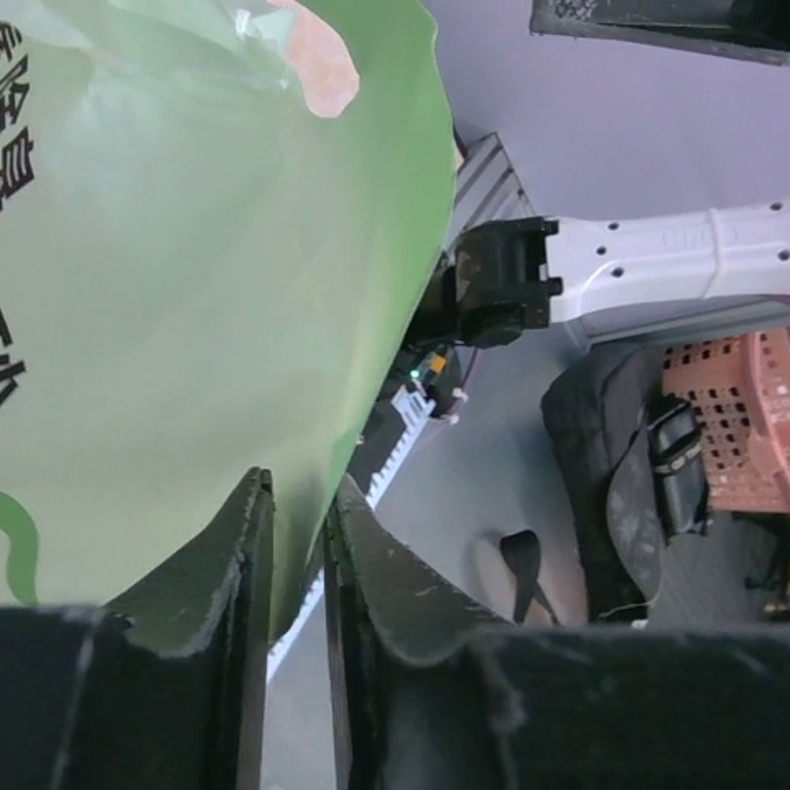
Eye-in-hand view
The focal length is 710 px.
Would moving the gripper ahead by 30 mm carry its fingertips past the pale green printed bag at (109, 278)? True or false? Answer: false
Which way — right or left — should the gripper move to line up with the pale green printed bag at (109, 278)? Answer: left
